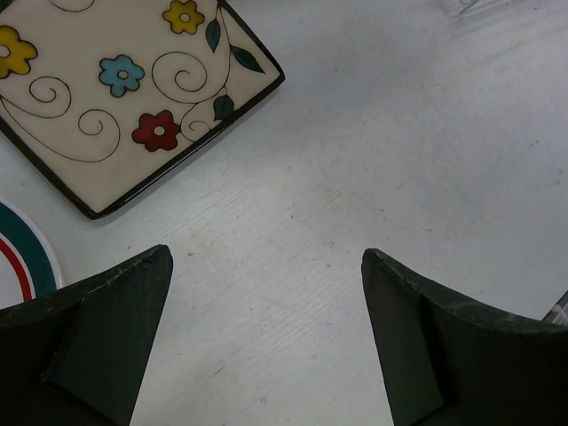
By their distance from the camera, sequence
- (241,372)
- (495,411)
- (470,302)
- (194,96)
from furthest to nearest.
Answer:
(194,96), (241,372), (470,302), (495,411)

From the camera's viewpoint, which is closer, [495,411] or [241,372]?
[495,411]

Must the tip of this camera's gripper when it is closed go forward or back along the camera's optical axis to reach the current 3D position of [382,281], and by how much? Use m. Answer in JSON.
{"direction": "back", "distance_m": 0.030}

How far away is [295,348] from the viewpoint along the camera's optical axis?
0.295m

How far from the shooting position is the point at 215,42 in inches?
12.39

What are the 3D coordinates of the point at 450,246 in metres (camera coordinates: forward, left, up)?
(0.361, -0.180, -0.031)

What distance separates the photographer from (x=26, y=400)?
0.069 m

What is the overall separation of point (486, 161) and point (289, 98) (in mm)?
242

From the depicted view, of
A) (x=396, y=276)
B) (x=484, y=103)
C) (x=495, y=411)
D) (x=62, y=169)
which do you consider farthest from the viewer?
(x=484, y=103)

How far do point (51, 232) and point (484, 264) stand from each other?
40.8 cm

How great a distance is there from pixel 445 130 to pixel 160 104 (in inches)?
11.96

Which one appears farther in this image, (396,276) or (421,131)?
(421,131)

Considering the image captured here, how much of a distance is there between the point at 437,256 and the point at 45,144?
0.362 m

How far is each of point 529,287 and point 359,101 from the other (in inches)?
10.89

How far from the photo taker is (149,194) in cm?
28.5

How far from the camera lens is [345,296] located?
317 millimetres

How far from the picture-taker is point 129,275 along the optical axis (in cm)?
11.1

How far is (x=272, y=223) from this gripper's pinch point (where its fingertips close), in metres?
0.161

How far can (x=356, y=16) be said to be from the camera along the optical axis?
383 mm

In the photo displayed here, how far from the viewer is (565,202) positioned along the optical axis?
1.384 feet

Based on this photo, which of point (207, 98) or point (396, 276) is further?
point (207, 98)

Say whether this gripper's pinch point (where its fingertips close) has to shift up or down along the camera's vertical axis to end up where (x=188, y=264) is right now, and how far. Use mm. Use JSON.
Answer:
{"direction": "down", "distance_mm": 22}

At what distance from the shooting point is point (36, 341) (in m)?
0.069

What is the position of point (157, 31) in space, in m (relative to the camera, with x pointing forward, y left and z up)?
(0.303, 0.105, 0.162)

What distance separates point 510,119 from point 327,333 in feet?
1.141

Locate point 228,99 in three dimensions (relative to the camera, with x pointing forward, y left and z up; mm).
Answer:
(304, 43, 102)

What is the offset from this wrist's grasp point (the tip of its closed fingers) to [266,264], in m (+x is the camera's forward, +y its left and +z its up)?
(0.152, 0.004, -0.025)
